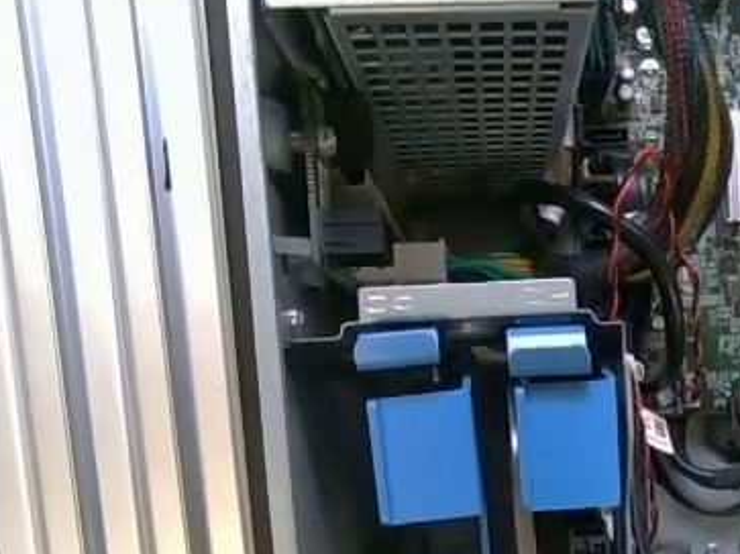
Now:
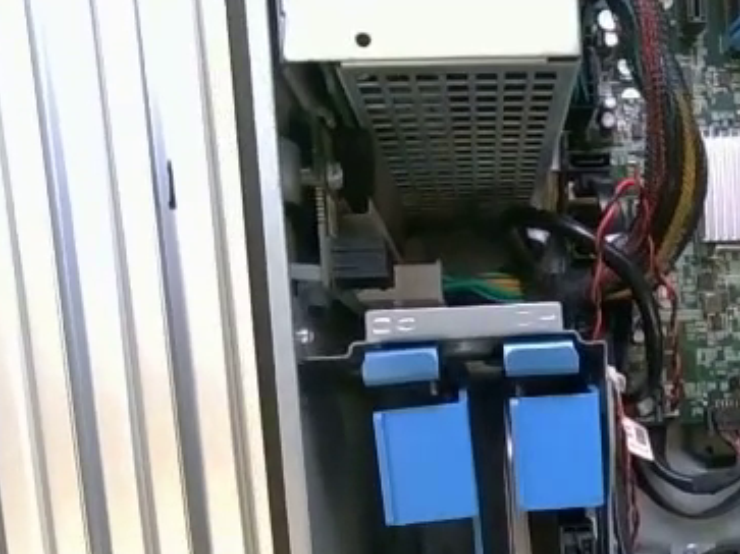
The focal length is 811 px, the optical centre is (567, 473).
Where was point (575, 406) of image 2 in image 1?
[589, 393]
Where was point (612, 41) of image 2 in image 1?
[630, 7]
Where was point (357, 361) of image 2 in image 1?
[349, 343]
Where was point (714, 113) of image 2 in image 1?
[738, 84]
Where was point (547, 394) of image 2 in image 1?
[556, 380]
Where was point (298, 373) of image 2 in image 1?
[283, 356]
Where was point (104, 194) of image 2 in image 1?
[97, 174]
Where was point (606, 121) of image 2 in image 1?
[623, 93]
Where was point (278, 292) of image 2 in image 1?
[259, 265]
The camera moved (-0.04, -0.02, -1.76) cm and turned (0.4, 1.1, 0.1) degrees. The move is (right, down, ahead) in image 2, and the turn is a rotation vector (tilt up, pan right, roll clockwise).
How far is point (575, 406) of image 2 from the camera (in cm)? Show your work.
In image 1: (589, 393)
Lens distortion: small
Without the rotation = (589, 393) rotated by (-0.4, -1.1, -0.1) degrees = (573, 399)
Parallax in y = 399 − 406 = -7 px, too small to triangulate
Depth by eye ≈ 18.3 cm
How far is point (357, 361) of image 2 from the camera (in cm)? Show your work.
In image 1: (349, 343)
Lens distortion: small
Without the rotation = (349, 343) rotated by (-0.4, -1.1, -0.1) degrees = (332, 349)
Parallax in x = 332 − 357 = -25 px
Pixels from centre = 332 − 567 = -235 px
Depth = (focal length × move right − pixels from centre × move ahead) ÷ parallax = (811 × (-0.04) − (-235) × (-1.76)) ÷ (-25) = (-32.44 − 413.6) ÷ (-25) = -446.04 ÷ (-25) = 17.8 cm
